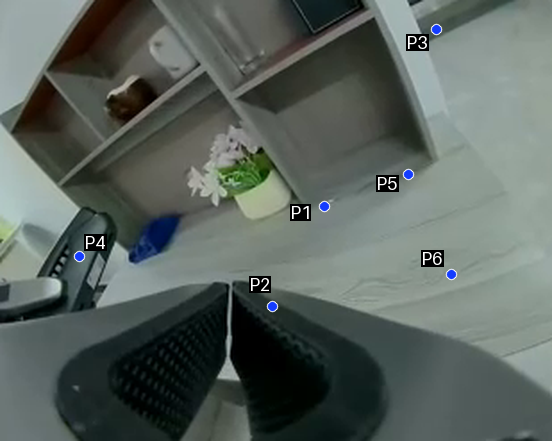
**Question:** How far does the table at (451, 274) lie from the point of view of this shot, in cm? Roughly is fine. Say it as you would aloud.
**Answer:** Thirty-three centimetres.

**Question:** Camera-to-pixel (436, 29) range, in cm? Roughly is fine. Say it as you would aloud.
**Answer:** Two hundred nine centimetres.

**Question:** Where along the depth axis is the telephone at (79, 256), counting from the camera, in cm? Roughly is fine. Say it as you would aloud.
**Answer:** Twenty-eight centimetres.

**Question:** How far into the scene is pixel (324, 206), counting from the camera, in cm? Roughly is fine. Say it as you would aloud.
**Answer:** Fifty-four centimetres.

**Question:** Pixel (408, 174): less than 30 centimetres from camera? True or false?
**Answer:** False.

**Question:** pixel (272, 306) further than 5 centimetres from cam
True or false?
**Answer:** True.

